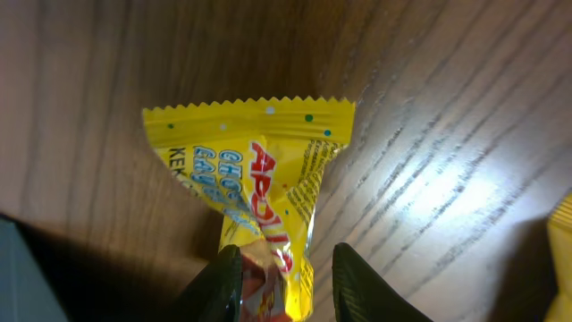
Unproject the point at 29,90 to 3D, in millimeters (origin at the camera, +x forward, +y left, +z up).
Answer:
(114, 101, 27)

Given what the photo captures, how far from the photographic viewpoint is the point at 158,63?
98 mm

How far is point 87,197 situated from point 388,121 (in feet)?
0.458

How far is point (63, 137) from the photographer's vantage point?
123 millimetres

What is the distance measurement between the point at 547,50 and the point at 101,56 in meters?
0.136

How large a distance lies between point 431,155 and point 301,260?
55mm

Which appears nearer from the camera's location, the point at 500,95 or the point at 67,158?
the point at 500,95

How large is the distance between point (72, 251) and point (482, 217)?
8.01 inches

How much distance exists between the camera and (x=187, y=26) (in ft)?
0.297

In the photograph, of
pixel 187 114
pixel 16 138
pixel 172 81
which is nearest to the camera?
pixel 187 114

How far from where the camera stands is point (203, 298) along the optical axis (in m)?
0.066

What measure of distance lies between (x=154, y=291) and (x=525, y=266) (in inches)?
7.13

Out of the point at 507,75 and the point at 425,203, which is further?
the point at 425,203

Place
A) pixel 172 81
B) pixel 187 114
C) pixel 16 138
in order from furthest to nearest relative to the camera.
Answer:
pixel 16 138
pixel 172 81
pixel 187 114

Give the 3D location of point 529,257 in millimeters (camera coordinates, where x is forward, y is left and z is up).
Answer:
(108, -92, -36)

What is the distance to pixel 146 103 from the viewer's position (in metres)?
0.107

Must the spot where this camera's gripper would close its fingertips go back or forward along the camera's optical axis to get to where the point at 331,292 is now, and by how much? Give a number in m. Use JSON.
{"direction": "forward", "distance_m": 0.044}

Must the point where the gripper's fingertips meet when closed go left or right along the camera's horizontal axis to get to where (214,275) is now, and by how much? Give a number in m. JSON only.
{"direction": "left", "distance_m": 0.017}

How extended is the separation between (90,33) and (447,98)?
0.118 m

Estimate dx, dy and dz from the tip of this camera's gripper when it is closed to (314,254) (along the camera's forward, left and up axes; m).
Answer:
(0.033, -0.014, -0.007)

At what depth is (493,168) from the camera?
0.094 m

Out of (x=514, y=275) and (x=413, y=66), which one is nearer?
(x=413, y=66)

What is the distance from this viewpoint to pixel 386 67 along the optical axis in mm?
85

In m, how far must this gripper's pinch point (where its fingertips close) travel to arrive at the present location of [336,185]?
0.035

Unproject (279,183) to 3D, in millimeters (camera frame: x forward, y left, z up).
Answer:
(81, 1, -7)

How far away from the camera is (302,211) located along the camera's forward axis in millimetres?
86

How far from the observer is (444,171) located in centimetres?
9.8
